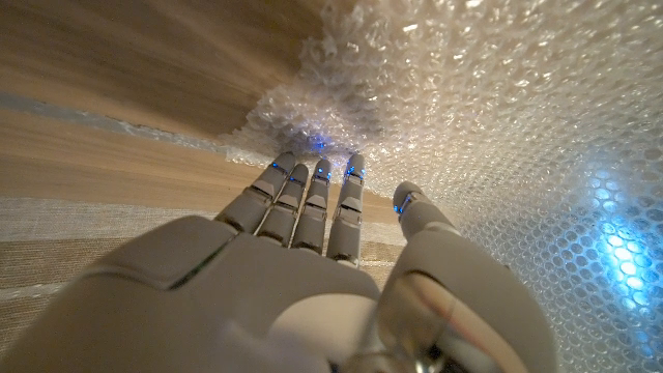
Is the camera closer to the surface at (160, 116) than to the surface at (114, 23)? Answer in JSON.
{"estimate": false}
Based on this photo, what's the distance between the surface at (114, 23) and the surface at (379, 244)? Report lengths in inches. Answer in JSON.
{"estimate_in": 25.3}
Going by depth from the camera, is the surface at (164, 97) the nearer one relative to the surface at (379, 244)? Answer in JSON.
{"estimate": true}
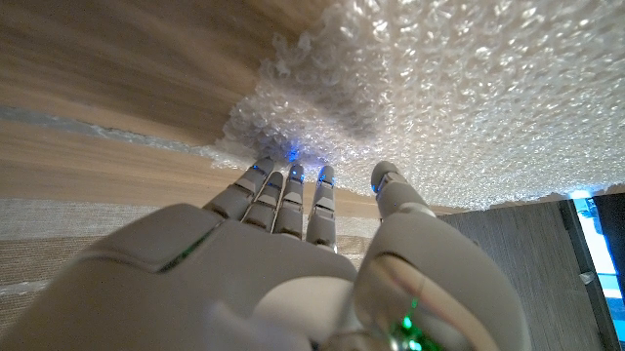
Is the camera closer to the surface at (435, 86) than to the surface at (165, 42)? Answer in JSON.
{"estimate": false}
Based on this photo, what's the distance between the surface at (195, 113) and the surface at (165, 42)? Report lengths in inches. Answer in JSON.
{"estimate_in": 1.9}
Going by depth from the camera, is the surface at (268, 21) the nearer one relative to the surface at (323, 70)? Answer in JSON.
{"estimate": true}
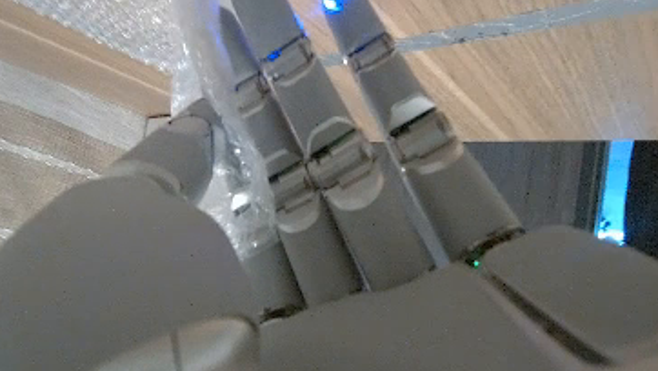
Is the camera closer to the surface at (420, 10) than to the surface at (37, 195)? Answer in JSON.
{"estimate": true}
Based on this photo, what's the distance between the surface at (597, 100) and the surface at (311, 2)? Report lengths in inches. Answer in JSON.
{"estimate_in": 8.9}
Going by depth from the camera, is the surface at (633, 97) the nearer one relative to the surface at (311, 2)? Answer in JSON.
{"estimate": false}
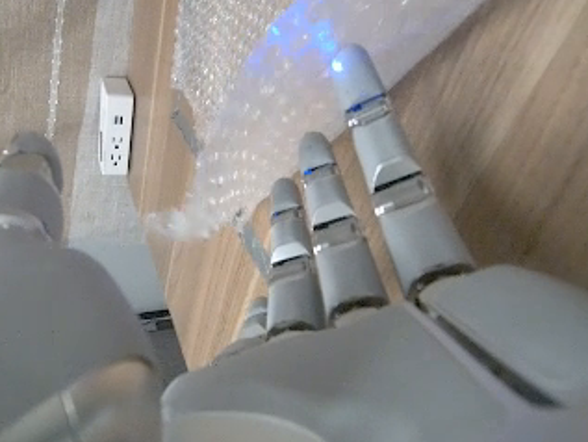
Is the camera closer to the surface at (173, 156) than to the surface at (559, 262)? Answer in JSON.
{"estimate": false}
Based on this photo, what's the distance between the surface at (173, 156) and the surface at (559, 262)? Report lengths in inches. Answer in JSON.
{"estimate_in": 15.8}
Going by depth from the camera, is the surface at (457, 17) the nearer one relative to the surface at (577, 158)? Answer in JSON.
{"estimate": false}
